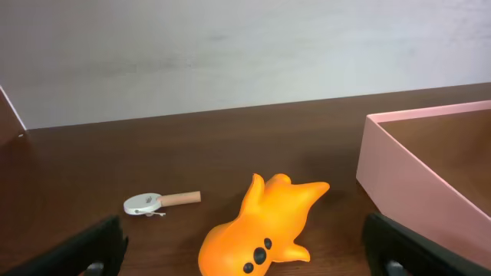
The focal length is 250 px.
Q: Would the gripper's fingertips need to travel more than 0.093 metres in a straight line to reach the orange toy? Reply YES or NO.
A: YES
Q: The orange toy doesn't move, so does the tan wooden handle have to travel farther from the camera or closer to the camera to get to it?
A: closer
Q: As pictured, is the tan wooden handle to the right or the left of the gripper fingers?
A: left
